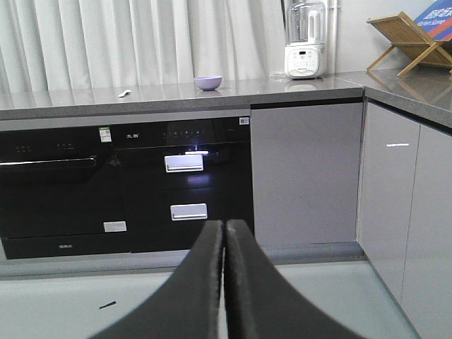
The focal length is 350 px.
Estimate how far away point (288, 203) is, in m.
1.583
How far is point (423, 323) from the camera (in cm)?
105.2
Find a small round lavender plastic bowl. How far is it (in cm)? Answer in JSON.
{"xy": [210, 82], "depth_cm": 157.3}
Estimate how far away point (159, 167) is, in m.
1.525
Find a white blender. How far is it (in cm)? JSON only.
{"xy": [305, 61], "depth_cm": 171.7}
